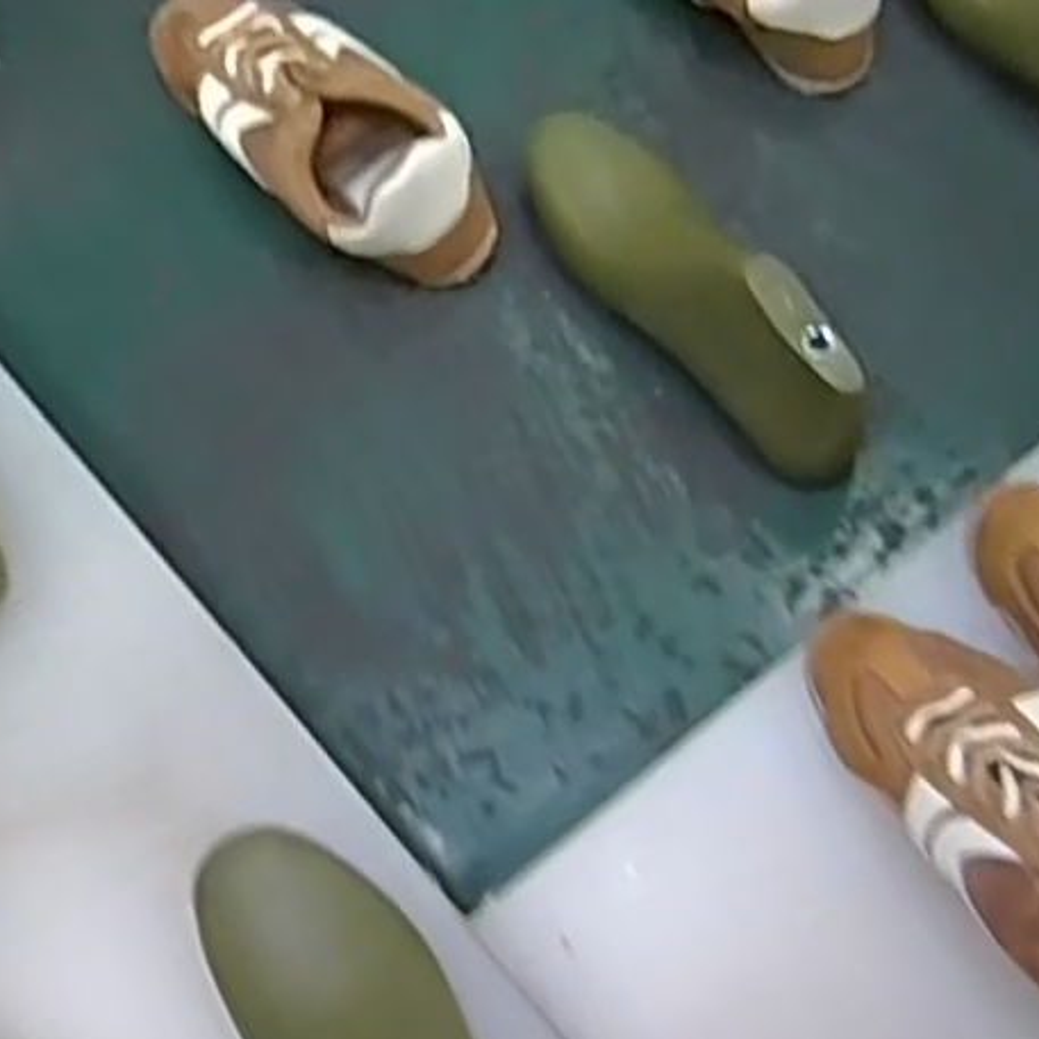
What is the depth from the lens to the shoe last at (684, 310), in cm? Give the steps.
Edges: (532, 130), (860, 443)
Physical size across the line of sight ≈ 23.0 cm
Size in the image = √((860 - 532)² + (443 - 130)²) = 453 px
Focal length ≈ 1380 px
Depth = focal length · physical size / size in the image = 1380 · 23.0 / 453 = 70.1 cm
